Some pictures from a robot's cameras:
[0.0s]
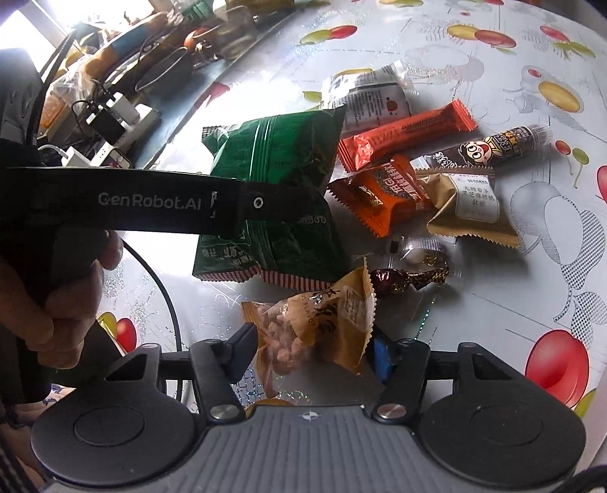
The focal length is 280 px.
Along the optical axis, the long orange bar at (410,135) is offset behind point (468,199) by 55 mm.
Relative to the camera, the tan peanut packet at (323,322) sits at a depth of 125 mm.
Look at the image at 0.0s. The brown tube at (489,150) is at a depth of 166 mm.
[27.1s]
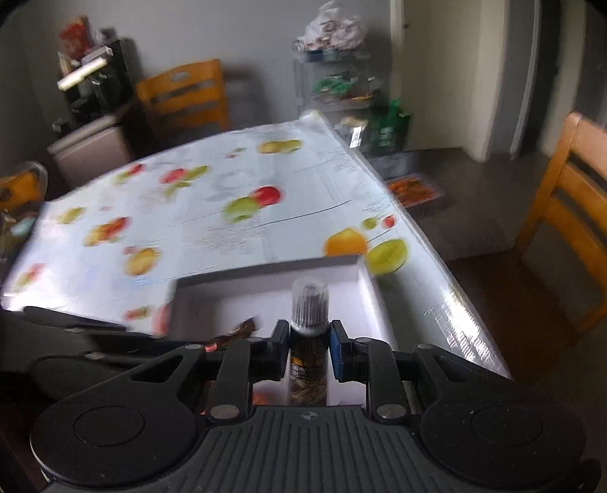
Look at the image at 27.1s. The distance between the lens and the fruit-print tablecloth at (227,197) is 420 mm.
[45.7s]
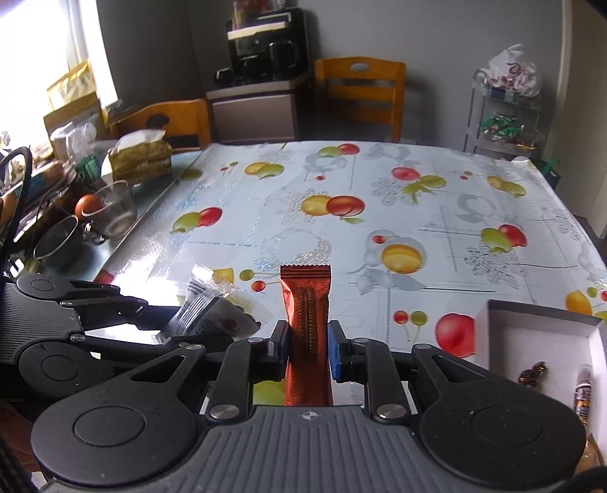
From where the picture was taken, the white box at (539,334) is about 237 mm away.
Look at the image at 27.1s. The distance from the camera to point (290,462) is 42 mm.
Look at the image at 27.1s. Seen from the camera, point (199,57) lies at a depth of 1028 mm.
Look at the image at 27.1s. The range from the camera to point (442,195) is 1411 mm.
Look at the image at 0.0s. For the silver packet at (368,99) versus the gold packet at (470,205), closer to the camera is the gold packet.
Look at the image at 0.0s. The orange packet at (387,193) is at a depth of 171 mm.
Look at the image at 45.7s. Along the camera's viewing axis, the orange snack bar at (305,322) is 144 mm out.
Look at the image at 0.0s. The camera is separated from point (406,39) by 270 mm.
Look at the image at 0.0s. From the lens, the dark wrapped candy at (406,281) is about 162 mm away.
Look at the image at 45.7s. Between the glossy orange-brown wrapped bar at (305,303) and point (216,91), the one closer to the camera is the glossy orange-brown wrapped bar at (305,303).
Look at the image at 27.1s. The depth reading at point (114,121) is 856 mm.
